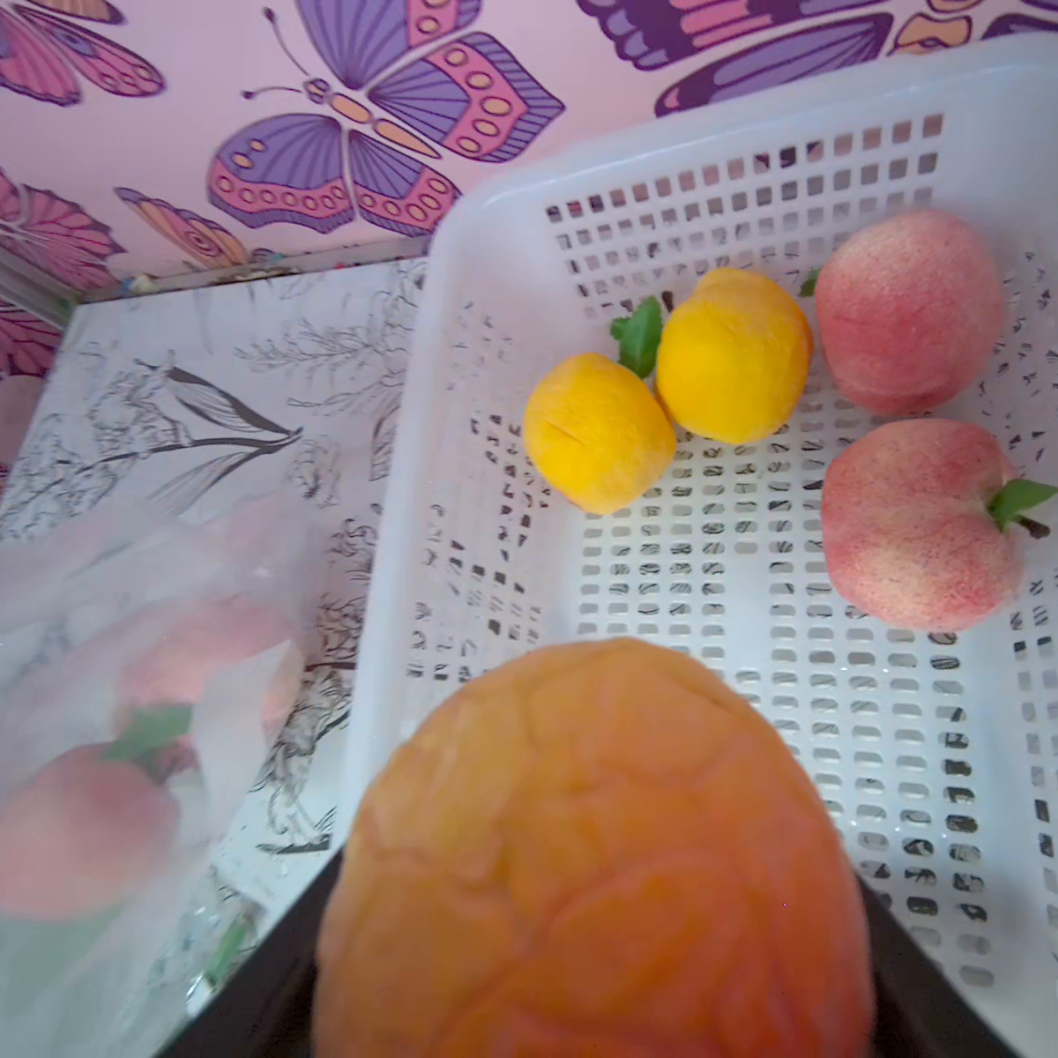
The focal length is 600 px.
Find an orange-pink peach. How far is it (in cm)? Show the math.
Location: (912, 314)
Endpoints: (882, 223), (942, 403)
Span in the image = sqrt((942 - 882)^2 + (403 - 223)^2) = 190 px
Real span ≈ 7.2 cm
Distance = focal length * real span / span in the image = 600 * 7.2 / 190 = 22.7 cm
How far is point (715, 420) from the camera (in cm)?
26.1
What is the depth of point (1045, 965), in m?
0.206
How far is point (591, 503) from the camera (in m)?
0.277
